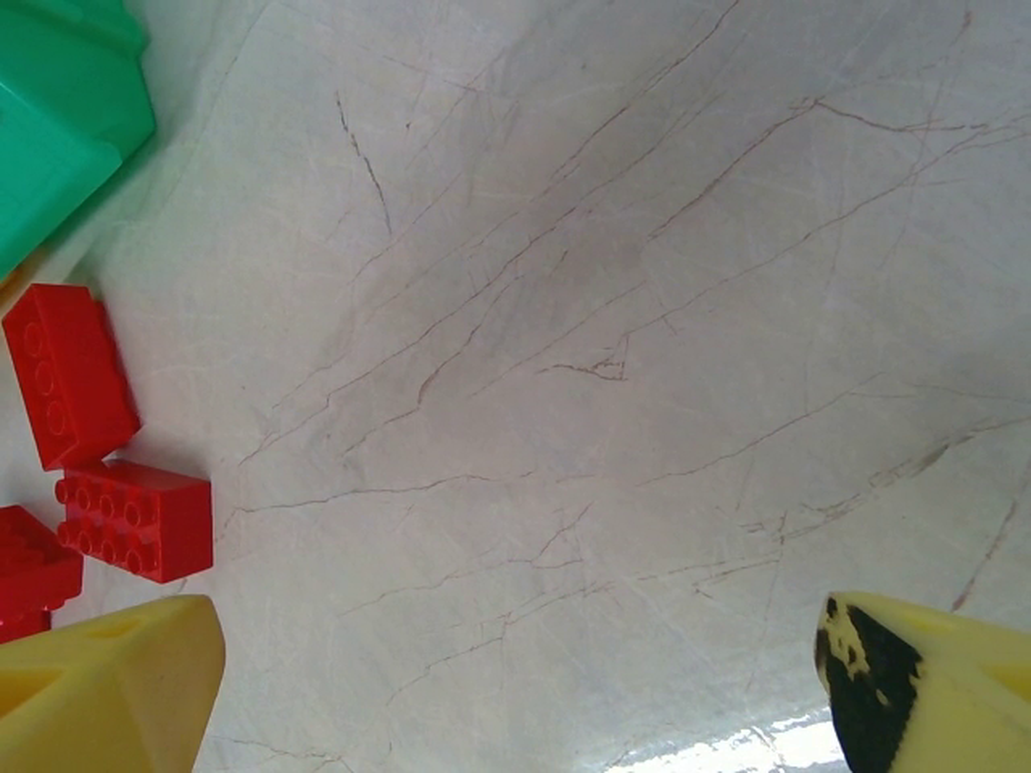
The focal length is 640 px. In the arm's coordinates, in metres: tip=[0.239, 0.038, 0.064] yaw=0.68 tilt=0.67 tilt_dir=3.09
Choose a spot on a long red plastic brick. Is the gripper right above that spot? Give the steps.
Long red plastic brick: at (81, 409)
Spot straight below the gripper: (643, 539)
Gap right in the picture ~ -0.201 m
Gap up in the picture ~ 0.026 m
Picture right, in the arm's axes = (cos(yaw), sin(yaw)) = (cos(0.68), sin(0.68)) = (0.778, 0.629)
Picture up, in the arm's axes = (-sin(yaw), cos(yaw)) = (-0.629, 0.778)
Move = gap right * picture right + gap up * picture up = -0.201 * (0.778, 0.629) + 0.026 * (-0.629, 0.778) = (-0.173, -0.106) m
Goal = tip + move = (0.239, 0.038) + (-0.173, -0.106) = (0.066, -0.068) m
Distance to move = sqrt((-0.173)**2 + (-0.106)**2) = 0.203 m
Lined up (within 0.02 m)? 0.203 >= 0.02, so no
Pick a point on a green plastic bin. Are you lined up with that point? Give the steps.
Green plastic bin: at (76, 113)
Spot straight below the gripper: (643, 539)
Gap right in the picture ~ -0.165 m
Gap up in the picture ~ 0.118 m
Picture right, in the arm's axes = (cos(yaw), sin(yaw)) = (cos(0.68), sin(0.68)) = (0.778, 0.629)
Picture up, in the arm's axes = (-sin(yaw), cos(yaw)) = (-0.629, 0.778)
Move = gap right * picture right + gap up * picture up = -0.165 * (0.778, 0.629) + 0.118 * (-0.629, 0.778) = (-0.203, -0.012) m
Goal = tip + move = (0.239, 0.038) + (-0.203, -0.012) = (0.036, 0.026) m
Distance to move = sqrt((-0.203)**2 + (-0.012)**2) = 0.203 m
Lined up (within 0.02 m)? 0.203 >= 0.02, so no
